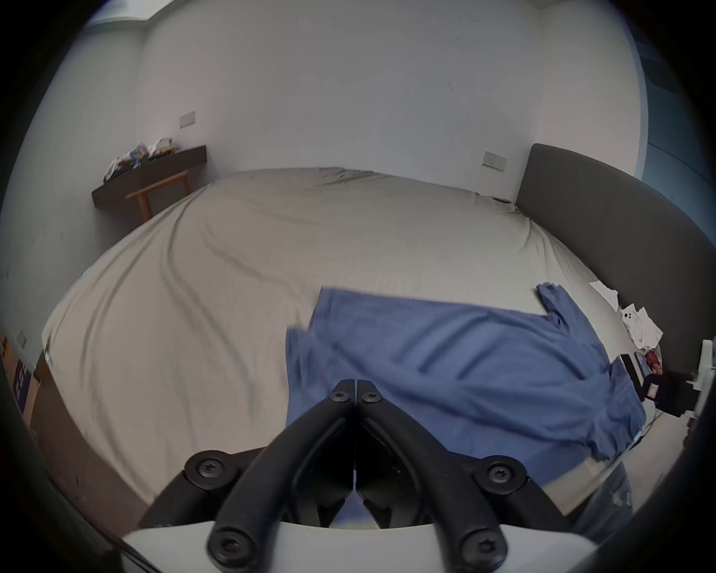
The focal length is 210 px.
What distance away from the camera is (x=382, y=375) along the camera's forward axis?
22.9 centimetres

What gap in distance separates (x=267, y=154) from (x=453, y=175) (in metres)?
1.221

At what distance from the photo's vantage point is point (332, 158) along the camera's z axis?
3.805 feet

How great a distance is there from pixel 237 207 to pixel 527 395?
0.875m

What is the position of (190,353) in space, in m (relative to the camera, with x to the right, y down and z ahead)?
(-0.230, 0.089, 0.221)

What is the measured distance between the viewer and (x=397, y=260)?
432mm

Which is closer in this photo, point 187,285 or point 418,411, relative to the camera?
point 418,411

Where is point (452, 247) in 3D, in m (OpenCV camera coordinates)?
(0.245, -0.104, 0.511)

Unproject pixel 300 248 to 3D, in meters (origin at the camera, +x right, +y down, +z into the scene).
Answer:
(-0.123, -0.084, 0.435)

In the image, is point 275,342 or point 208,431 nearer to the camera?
point 208,431

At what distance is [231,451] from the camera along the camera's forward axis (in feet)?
0.481

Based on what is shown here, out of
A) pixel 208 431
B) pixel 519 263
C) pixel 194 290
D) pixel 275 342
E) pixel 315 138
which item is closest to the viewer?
pixel 208 431

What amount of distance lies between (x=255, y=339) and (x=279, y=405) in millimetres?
98

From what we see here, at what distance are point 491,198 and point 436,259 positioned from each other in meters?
1.140

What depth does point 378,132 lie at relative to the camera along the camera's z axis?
1.043 metres

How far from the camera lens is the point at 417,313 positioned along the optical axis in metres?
0.316

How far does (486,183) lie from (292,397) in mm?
1572

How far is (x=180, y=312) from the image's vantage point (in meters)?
0.267

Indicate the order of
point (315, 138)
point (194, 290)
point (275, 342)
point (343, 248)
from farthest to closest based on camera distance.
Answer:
point (315, 138)
point (343, 248)
point (194, 290)
point (275, 342)

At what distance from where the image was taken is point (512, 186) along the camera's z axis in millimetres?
1132

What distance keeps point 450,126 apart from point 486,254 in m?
1.024

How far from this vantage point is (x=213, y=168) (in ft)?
3.835
